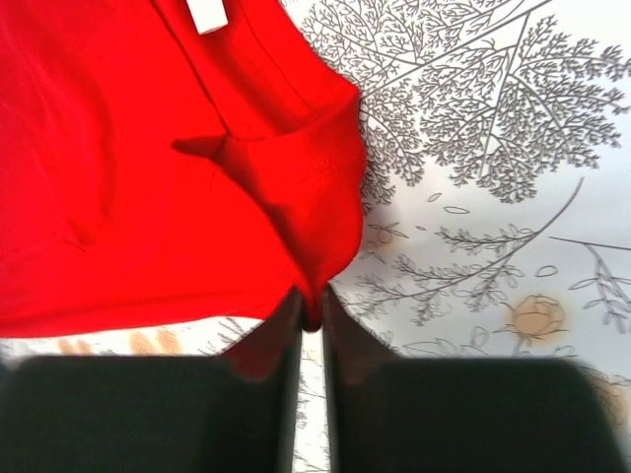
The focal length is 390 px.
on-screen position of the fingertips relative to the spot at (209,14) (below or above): below
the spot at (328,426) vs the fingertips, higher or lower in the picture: lower
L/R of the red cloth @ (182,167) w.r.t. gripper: left
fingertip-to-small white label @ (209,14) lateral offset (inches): 1.7 left
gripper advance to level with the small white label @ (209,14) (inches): 3.5
